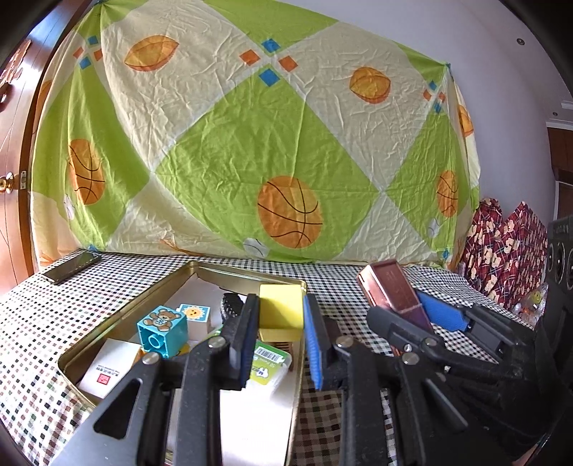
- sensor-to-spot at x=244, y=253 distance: 51.8 centimetres
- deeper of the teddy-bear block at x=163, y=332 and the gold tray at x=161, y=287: The gold tray
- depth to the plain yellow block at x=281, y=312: 11.9 centimetres
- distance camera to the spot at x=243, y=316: 9.8 centimetres
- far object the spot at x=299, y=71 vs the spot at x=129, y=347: The spot at x=299, y=71
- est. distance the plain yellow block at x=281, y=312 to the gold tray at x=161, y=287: 22.5 centimetres
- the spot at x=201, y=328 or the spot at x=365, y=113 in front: The spot at x=201, y=328
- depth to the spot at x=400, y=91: 45.0 centimetres
